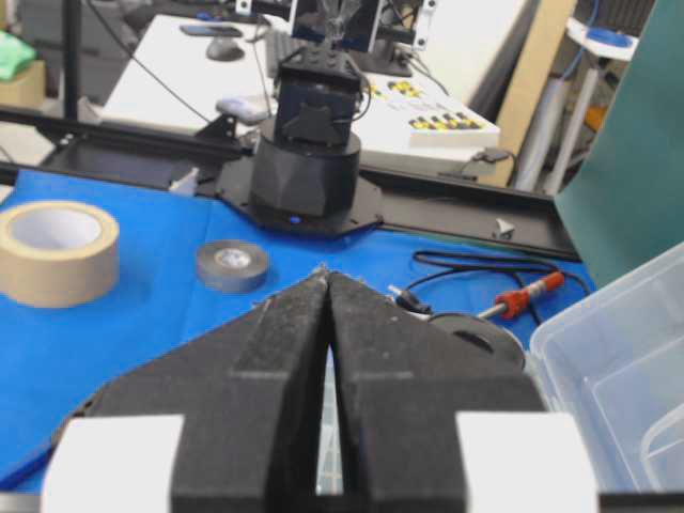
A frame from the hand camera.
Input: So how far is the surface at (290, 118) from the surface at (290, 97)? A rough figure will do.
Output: I get 2 cm.
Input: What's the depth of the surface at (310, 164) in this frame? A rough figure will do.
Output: 71 cm from the camera.
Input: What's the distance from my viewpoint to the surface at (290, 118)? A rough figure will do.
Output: I'd estimate 69 cm.
